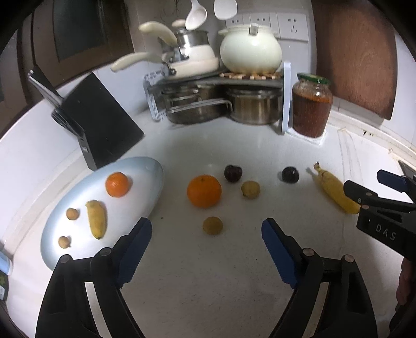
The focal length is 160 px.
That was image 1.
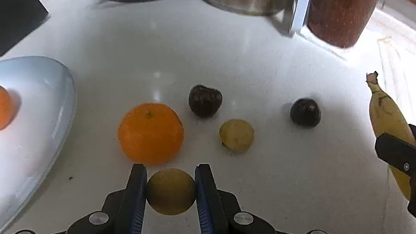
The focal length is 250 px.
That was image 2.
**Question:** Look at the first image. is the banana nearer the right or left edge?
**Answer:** left

